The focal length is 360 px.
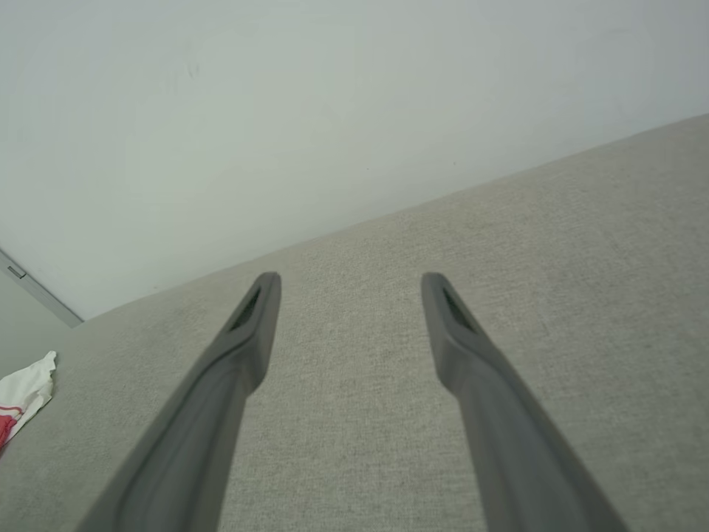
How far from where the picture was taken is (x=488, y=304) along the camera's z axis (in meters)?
0.26

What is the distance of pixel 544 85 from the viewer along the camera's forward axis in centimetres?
48.9

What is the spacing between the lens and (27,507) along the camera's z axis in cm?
29.3

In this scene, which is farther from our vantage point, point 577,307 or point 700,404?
point 577,307

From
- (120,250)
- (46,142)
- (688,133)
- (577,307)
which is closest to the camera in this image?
(577,307)

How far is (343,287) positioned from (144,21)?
486mm

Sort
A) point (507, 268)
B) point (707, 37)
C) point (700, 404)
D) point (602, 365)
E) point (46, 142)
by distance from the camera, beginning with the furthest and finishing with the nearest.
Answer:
point (46, 142)
point (707, 37)
point (507, 268)
point (602, 365)
point (700, 404)

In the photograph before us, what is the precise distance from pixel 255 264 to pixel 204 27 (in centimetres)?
33.7

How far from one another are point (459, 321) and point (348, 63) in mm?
504

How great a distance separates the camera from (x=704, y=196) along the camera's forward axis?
0.856 ft

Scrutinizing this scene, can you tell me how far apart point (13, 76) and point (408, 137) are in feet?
2.13

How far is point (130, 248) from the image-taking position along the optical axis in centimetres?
73.8

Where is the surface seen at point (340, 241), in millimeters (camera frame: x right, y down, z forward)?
(-17, -30, 437)

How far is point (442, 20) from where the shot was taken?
1.500 ft

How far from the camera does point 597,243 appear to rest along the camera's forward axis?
26.5 centimetres

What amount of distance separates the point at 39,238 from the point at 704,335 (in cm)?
103.7

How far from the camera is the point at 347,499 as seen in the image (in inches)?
7.77

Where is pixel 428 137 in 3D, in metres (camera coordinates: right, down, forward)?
(0.112, -0.195, 0.544)

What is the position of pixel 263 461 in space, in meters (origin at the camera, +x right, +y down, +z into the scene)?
(-0.060, 0.129, 0.235)

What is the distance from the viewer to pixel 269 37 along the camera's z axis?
1.593ft

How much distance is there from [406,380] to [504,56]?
45.7 cm

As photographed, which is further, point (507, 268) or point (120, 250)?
point (120, 250)

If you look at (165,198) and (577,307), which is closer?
(577,307)
